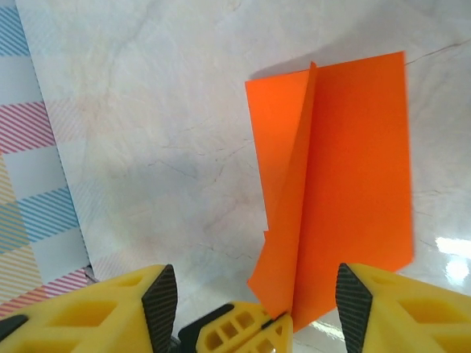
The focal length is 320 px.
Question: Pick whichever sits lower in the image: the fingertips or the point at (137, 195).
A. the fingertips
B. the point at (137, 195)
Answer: A. the fingertips

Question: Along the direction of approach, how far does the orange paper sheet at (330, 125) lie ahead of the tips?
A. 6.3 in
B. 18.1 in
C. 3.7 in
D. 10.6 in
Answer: C. 3.7 in

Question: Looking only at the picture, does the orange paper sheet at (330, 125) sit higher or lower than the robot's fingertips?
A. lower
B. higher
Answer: B. higher

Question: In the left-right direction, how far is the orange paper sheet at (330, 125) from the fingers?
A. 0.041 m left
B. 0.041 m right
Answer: B. 0.041 m right

